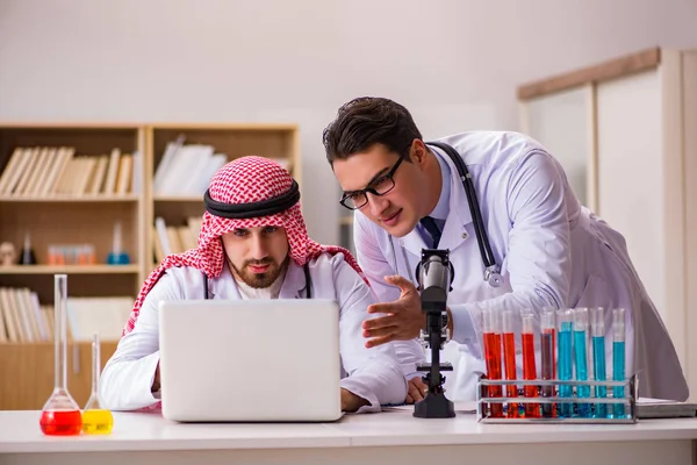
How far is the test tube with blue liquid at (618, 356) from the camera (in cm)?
257.6
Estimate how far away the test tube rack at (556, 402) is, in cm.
253.7
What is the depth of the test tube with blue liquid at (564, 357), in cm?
257.0
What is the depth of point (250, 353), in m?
2.540
